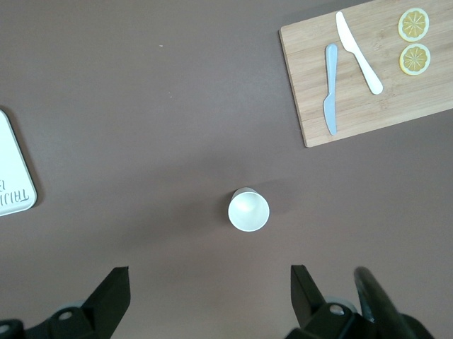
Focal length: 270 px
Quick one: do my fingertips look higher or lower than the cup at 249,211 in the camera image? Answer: lower
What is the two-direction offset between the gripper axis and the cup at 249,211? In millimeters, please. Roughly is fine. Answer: right: 59 mm / down: 72 mm
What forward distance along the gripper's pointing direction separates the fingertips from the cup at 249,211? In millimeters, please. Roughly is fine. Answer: 399 mm
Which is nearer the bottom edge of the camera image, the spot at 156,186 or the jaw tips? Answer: the jaw tips
